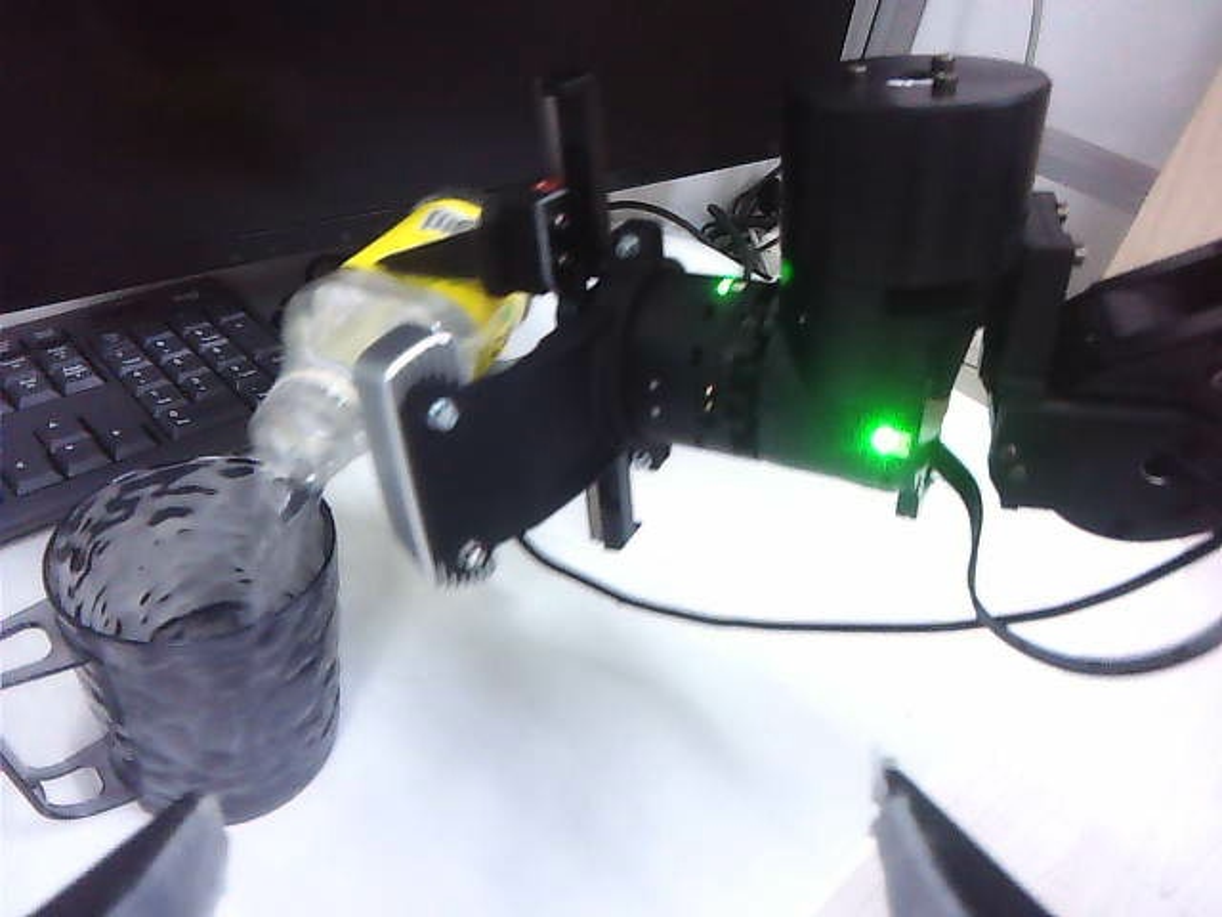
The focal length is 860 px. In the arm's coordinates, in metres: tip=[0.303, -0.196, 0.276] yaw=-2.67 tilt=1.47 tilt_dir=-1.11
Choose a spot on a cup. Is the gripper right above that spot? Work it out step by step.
Cup: pixel (193, 652)
Going straight down, the gripper lands: below the image
Error right in the image ~ -0.094 m
Error up in the image ~ 0.102 m
Image right, in the arm's axes = (cos(yaw), sin(yaw)) = (cos(-2.67), sin(-2.67)) = (-0.891, -0.454)
Image up, in the arm's axes = (-sin(yaw), cos(yaw)) = (0.454, -0.891)
Move = error right * image right + error up * image up = -0.094 * (-0.891, -0.454) + 0.102 * (0.454, -0.891) = (0.130, -0.048) m
Goal = tip + move = (0.303, -0.196) + (0.130, -0.048) = (0.433, -0.244) m
Length of the move = sqrt(0.130**2 + (-0.048)**2) = 0.139 m
Lined up (within 0.02 m)? 0.139 >= 0.02, so no
